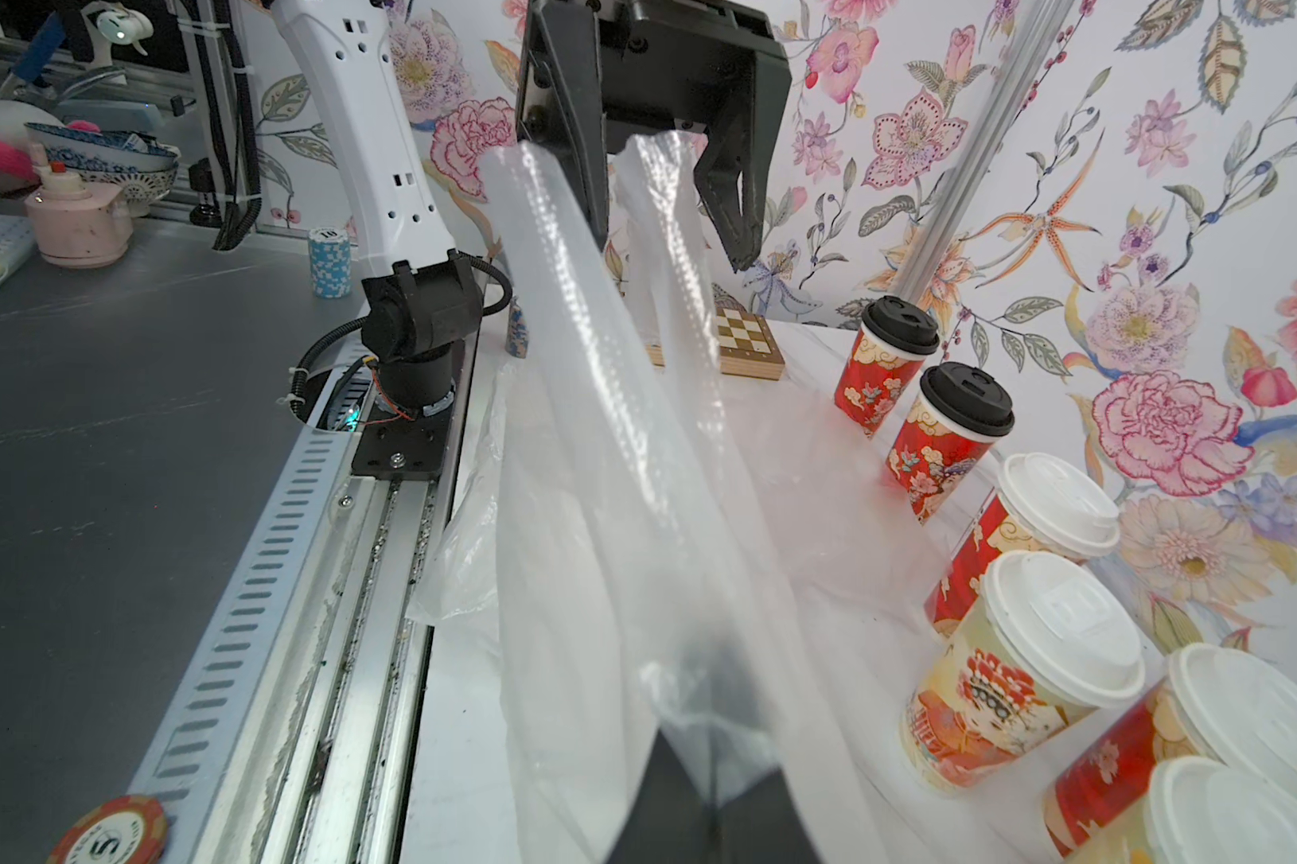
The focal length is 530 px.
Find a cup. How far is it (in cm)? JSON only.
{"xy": [1042, 654], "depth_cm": 29.6}
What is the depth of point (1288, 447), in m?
0.530
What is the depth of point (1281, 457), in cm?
53.4
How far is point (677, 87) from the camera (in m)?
0.216
